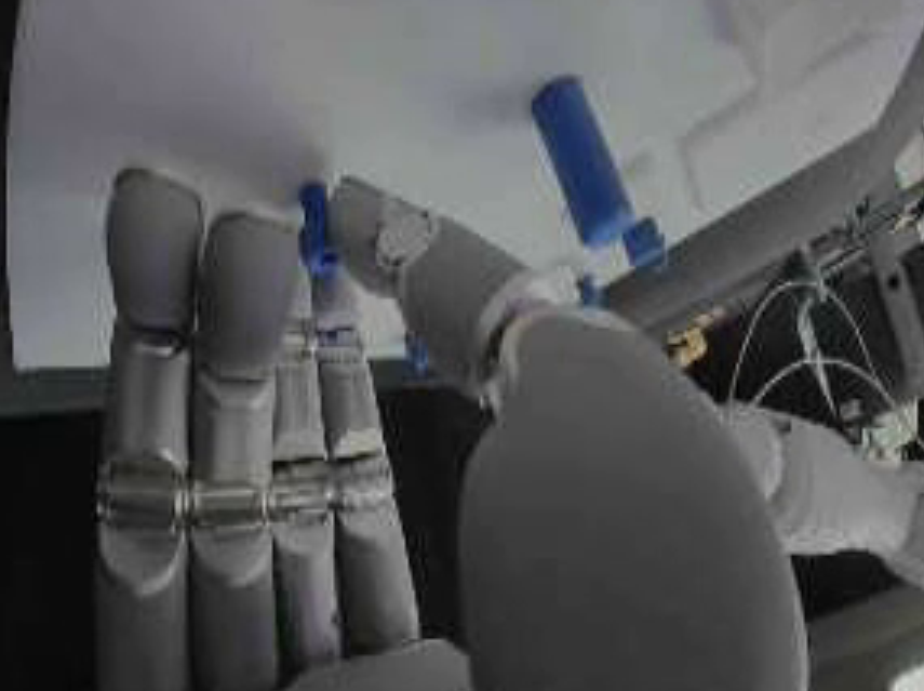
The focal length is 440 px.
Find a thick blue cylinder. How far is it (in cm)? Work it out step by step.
Position in the image: (572, 134)
Edges: (550, 81), (612, 238)
Span in the image = √((612 - 550)² + (238 - 81)²) = 169 px
True span ≈ 4.2 cm
Distance = focal length × true span / span in the image = 440 × 4.2 / 169 = 10.9 cm
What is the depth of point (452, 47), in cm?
9.4
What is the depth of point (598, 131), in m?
0.107
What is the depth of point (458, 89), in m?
0.107
